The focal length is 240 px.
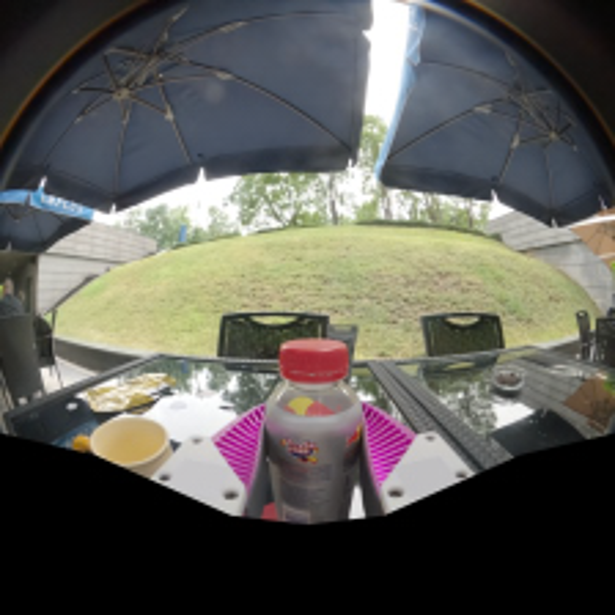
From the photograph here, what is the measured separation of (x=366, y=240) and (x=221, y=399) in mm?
4722

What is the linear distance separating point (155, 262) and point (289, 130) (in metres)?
4.84

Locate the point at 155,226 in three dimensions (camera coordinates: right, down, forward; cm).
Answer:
(-380.2, -200.2, 483.8)

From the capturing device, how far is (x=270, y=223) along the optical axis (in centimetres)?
484.8

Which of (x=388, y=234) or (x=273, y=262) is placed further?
(x=388, y=234)

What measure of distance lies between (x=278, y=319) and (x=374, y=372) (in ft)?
1.70

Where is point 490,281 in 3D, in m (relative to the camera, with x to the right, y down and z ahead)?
(3.528, -0.495, 3.629)

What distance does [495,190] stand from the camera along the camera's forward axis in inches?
59.69

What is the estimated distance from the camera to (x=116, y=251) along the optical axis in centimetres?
485.4

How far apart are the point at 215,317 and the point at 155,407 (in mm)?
3190

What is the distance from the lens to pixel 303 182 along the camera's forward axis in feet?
15.23

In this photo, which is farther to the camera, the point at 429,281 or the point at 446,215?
the point at 446,215

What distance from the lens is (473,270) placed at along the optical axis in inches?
151.83

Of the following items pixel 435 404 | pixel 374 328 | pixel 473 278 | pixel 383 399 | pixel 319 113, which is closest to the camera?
pixel 435 404

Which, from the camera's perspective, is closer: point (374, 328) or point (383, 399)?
point (383, 399)

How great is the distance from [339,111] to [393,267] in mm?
3229

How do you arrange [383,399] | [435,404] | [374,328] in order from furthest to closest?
[374,328]
[383,399]
[435,404]

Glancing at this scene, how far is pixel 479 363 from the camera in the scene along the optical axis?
0.61m

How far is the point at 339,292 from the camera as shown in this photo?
3.63 metres

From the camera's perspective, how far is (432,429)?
30.1cm

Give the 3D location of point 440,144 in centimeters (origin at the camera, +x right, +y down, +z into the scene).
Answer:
(100.8, -123.7, 127.9)

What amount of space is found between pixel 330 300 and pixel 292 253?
1.46 meters

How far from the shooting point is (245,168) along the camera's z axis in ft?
5.16
